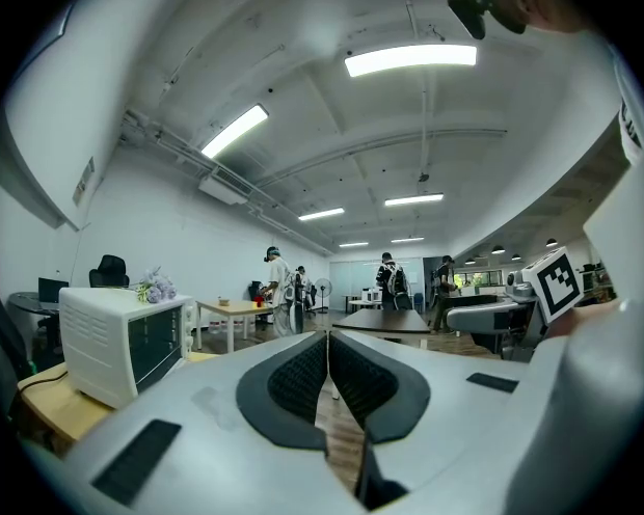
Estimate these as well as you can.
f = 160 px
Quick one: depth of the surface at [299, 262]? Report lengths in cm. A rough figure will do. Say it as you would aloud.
five hundred seventy-one centimetres
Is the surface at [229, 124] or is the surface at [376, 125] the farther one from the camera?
the surface at [376, 125]
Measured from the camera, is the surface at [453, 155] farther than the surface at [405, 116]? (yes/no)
yes
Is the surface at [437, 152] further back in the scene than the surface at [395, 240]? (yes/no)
no
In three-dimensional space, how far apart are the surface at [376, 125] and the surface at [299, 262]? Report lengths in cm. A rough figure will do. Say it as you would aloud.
four hundred seventy centimetres
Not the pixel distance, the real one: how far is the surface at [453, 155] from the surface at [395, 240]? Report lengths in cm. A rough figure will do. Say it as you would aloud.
three hundred eighty-three centimetres
